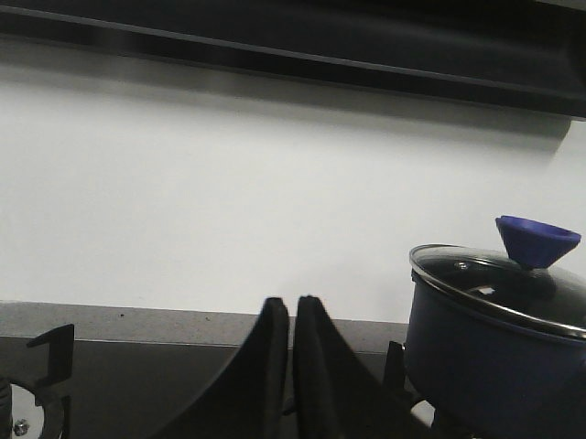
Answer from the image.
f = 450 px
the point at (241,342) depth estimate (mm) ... 525
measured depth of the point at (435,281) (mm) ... 324
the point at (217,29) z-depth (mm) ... 477
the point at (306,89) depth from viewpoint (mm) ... 560
